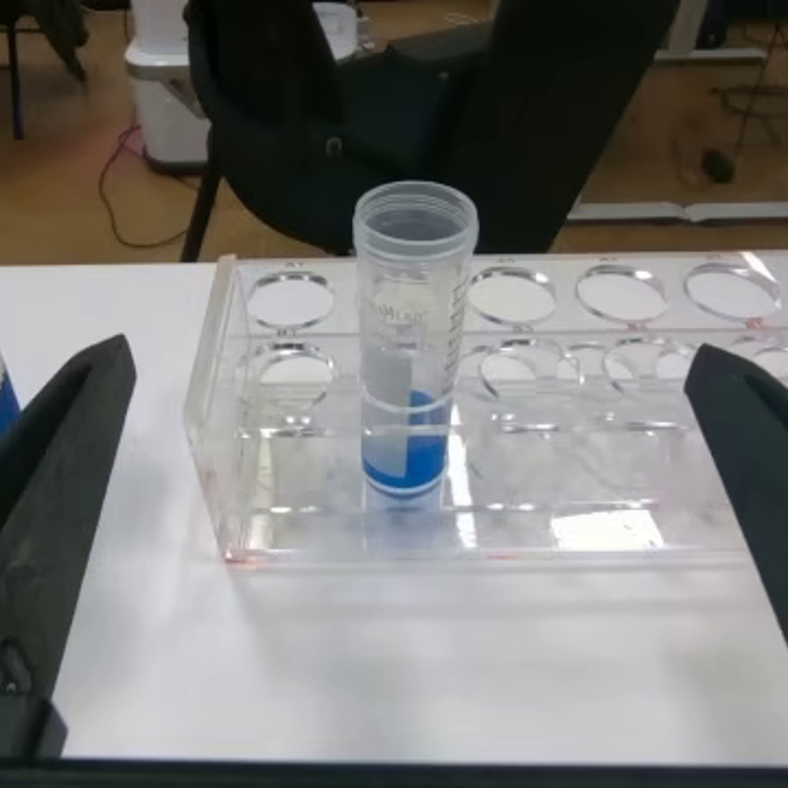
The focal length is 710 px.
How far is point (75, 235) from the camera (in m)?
1.67
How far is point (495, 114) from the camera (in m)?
0.72
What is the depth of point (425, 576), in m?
0.24
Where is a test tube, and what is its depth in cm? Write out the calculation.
Pixel: (416, 219)
Opposite edges: (360, 340), (460, 340)
Apparent span = 460 - 360 = 100 px
Physical span ~ 2.6 cm
Distance from the camera = focal length * physical span / apparent span = 710 * 2.6 / 100 = 18.5 cm
